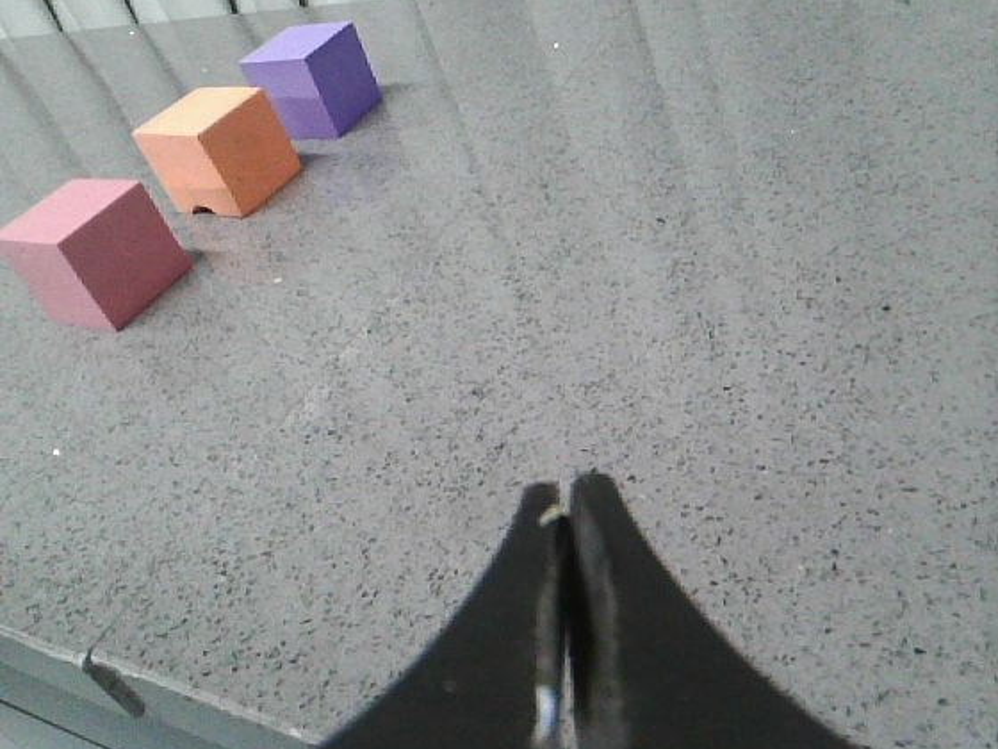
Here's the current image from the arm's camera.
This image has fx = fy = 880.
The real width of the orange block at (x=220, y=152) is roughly 0.08 metres.
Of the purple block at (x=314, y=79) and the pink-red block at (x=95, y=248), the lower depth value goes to the pink-red block.
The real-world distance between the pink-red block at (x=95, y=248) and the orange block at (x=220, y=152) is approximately 0.10 metres.
